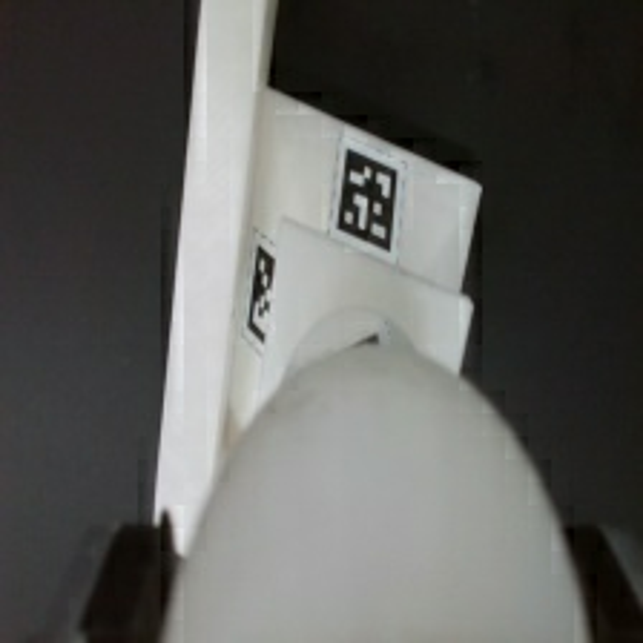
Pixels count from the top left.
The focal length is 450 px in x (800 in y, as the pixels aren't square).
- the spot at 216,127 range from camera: 15.0 cm
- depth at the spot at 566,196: 18.4 cm
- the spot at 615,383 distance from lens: 19.7 cm
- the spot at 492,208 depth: 18.5 cm
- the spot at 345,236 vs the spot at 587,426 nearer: the spot at 345,236
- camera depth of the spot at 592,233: 18.6 cm
